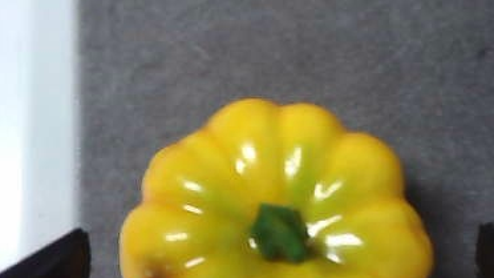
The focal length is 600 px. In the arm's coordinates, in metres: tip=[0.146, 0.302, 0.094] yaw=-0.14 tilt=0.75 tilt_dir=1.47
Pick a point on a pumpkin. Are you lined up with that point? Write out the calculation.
Pumpkin: at (275, 252)
Where the gripper would land if lowered vertically: (287, 247)
Error right in the picture ≈ -0.002 m
Error up in the picture ≈ 0.000 m
Picture right, in the arm's axes = (cos(yaw), sin(yaw)) = (cos(-0.14), sin(-0.14)) = (0.990, -0.140)
Picture up, in the arm's axes = (-sin(yaw), cos(yaw)) = (0.140, 0.990)
Move = error right × picture right + error up × picture up = -0.002 × (0.990, -0.140) + 0.000 × (0.140, 0.990) = (-0.002, 0.000) m
Target = tip + move = (0.146, 0.302) + (-0.002, 0.000) = (0.144, 0.302) m
Length of the move = √((-0.002)² + 0.000²) = 0.002 m
Lined up (within 0.02 m)? 0.002 < 0.02, so yes
